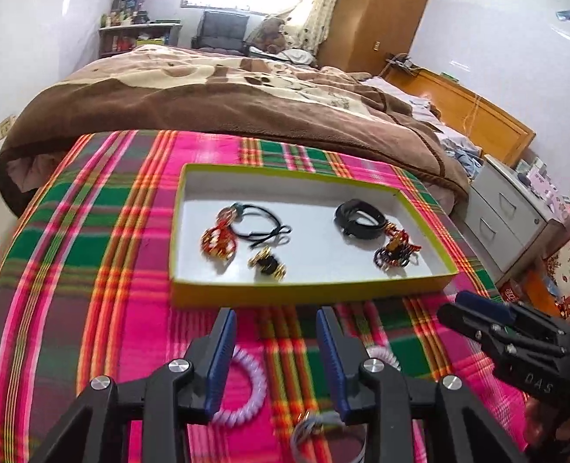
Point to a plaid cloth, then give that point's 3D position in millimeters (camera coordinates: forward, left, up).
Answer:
(116, 245), at (200, 146, -11)

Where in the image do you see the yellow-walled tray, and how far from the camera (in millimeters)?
(308, 289), 191 millimeters

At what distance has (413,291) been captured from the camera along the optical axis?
0.242 metres

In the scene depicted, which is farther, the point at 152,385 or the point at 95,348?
the point at 95,348

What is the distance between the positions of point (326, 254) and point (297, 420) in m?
0.157

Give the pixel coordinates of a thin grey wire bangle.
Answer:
(325, 448)

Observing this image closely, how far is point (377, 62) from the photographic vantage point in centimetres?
191.3

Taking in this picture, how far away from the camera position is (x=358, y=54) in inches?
73.39

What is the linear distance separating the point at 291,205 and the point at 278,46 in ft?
8.573

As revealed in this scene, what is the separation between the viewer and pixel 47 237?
0.177 metres

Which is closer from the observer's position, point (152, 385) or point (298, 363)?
point (152, 385)

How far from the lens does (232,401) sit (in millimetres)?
140

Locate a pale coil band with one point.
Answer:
(380,354)

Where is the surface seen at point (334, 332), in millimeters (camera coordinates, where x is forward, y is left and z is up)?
(97, -19, -38)

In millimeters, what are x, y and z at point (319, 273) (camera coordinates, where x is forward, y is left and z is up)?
(239, -31, -38)

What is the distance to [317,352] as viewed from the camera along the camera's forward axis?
0.599 feet

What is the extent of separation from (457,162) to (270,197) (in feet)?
3.515

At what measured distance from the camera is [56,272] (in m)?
0.160

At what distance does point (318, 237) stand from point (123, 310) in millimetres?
195

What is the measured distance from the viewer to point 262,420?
0.136m

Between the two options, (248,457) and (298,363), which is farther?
(298,363)

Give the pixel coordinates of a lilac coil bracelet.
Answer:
(240, 389)
